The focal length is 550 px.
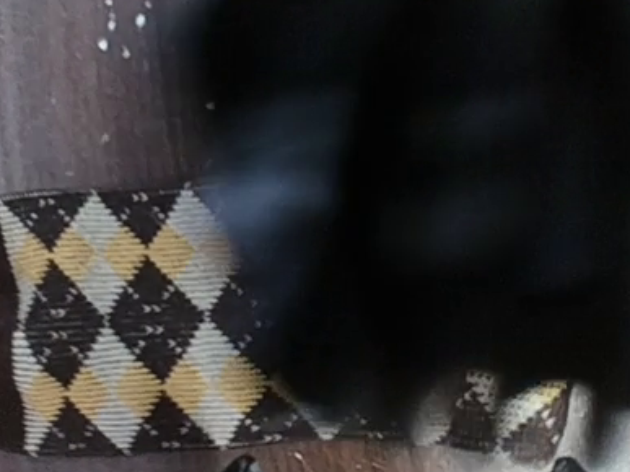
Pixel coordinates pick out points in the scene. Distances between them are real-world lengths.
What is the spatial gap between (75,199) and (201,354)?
0.06 m

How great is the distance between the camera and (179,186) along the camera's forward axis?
0.521ft

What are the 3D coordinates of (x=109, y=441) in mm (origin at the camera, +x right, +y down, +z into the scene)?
(-63, 62, 151)

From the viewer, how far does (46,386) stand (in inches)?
6.02

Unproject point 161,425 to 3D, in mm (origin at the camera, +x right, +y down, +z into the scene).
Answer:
(-45, 55, 149)

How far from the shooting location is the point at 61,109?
0.547ft

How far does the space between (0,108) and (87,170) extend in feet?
0.15

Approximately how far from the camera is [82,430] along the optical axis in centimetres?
15.2

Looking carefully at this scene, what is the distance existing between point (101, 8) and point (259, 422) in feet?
0.47

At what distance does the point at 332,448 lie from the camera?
0.482ft

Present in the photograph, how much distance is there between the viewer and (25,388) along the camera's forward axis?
0.15m

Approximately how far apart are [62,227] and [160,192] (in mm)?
35

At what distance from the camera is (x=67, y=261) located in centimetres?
15.8

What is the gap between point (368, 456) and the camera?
0.15 m

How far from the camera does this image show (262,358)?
14.7 cm

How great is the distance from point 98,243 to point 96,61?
0.198ft

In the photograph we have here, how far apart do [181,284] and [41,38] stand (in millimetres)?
103

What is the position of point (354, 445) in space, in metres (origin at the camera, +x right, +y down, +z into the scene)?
(0.010, 0.059, 0.146)
